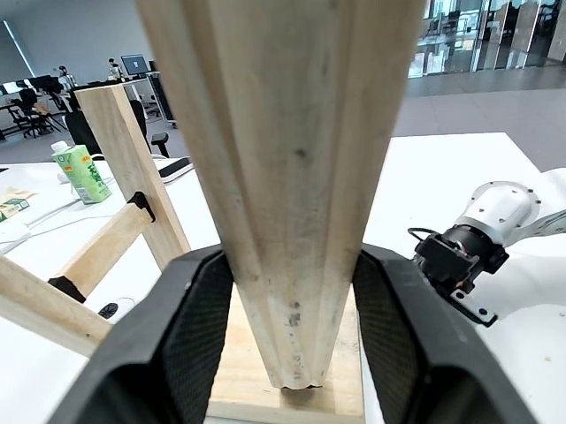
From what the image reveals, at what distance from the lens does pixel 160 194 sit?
0.24 metres

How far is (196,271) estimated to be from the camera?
0.231ft

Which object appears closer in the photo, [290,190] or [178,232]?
[290,190]

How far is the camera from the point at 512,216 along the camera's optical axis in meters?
0.25

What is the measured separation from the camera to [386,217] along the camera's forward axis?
0.42m

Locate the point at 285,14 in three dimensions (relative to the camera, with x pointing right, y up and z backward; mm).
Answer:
(-1, 33, -41)

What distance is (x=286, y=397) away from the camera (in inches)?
7.20

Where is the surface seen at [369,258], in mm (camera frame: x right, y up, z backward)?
(23, -8, -77)

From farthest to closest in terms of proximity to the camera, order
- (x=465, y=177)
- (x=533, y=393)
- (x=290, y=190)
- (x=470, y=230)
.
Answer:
(x=465, y=177) → (x=470, y=230) → (x=533, y=393) → (x=290, y=190)

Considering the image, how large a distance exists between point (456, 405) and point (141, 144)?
0.824 ft

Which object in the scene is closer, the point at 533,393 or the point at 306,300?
the point at 306,300

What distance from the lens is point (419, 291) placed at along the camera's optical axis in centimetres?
6.2

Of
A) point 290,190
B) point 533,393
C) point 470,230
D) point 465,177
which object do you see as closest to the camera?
point 290,190

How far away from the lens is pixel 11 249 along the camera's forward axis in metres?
0.51

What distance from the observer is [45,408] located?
0.811 feet

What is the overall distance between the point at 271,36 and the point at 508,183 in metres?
0.32

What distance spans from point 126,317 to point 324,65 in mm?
63

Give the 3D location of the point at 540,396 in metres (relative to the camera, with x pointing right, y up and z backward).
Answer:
(0.195, -0.128, -0.202)

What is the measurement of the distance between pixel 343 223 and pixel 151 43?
55 mm

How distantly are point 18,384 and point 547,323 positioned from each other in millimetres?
530

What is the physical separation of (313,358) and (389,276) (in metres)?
0.08

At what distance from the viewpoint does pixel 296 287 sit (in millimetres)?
87
